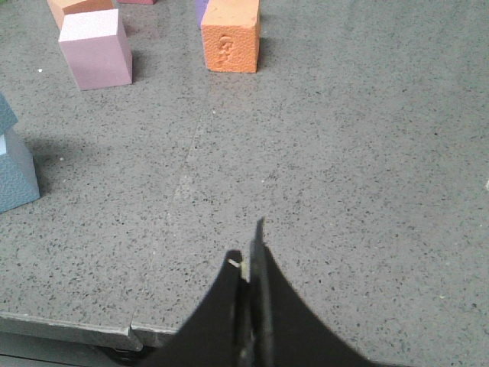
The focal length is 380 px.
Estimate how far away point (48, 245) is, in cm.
30.4
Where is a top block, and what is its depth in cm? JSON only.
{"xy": [230, 24], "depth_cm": 40.9}
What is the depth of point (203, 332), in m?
0.07
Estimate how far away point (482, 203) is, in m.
0.31
